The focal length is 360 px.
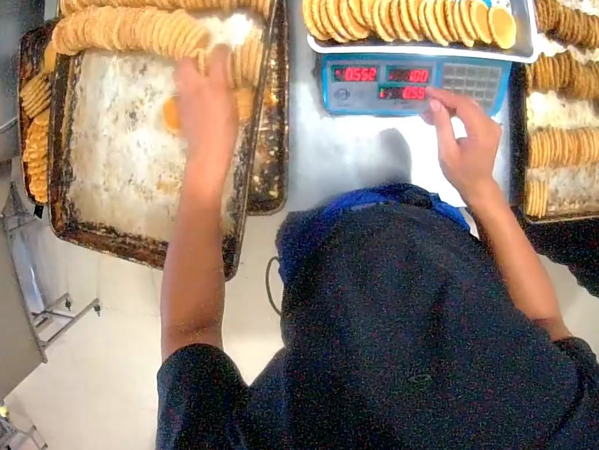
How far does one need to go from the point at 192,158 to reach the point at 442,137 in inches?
12.35

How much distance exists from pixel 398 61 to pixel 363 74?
63 millimetres

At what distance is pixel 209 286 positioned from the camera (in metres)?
0.448

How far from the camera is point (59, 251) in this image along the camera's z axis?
67.17 inches

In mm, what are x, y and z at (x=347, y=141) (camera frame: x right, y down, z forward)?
(89, -151, 631)

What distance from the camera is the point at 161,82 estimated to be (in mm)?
538

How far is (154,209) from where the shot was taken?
61.0cm

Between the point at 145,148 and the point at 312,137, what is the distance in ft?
1.008

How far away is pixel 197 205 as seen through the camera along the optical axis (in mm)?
444

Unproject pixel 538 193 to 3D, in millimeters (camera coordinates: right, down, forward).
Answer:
(472, -51, 577)

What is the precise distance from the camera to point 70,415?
2091mm

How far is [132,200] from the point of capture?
60.4 cm

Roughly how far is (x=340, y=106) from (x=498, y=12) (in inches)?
12.82

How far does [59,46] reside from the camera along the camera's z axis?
46.3 centimetres

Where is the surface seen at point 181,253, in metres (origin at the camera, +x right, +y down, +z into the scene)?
(-0.153, 0.039, 0.444)

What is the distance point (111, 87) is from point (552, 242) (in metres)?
1.031

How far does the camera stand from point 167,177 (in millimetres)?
589
